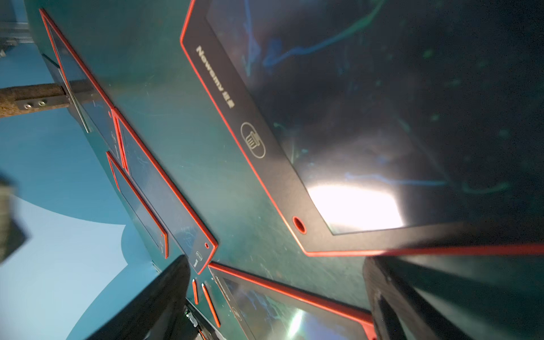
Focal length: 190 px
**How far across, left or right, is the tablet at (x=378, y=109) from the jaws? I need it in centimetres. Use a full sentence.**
The side-to-side move that centers the gripper on the tablet at (x=378, y=109) is 3.2 centimetres right.

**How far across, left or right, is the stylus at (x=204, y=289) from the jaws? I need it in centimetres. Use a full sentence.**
The side-to-side move that centers the gripper on the stylus at (x=204, y=289) is 12.0 centimetres left.

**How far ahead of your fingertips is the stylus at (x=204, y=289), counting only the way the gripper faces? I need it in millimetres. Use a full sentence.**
Looking down the gripper's axis, the fingertips are behind the stylus at (x=204, y=289) by 137 millimetres.

